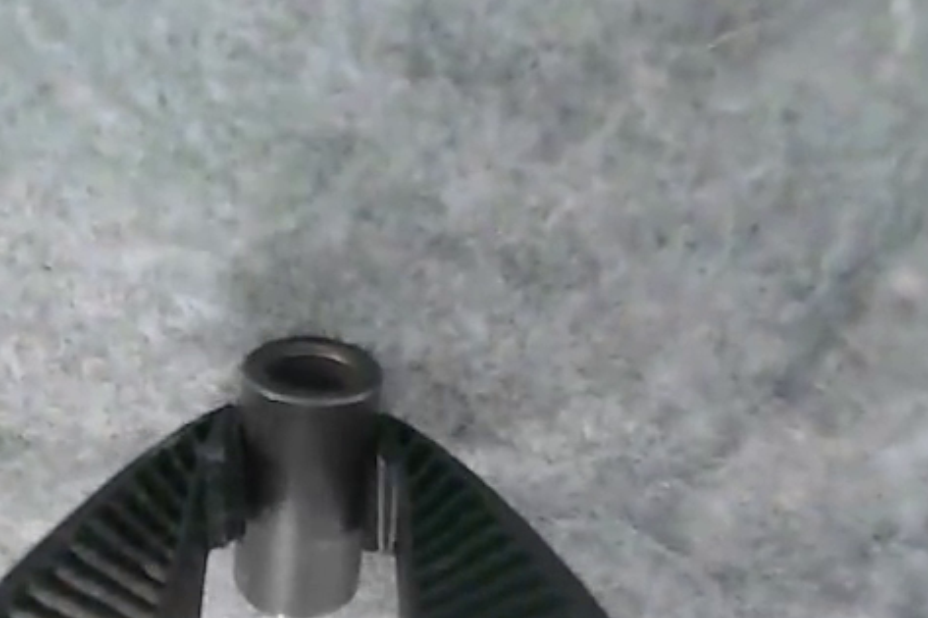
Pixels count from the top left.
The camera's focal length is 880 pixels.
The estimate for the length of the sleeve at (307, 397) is 4 cm.
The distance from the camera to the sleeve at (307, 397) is 11 cm.
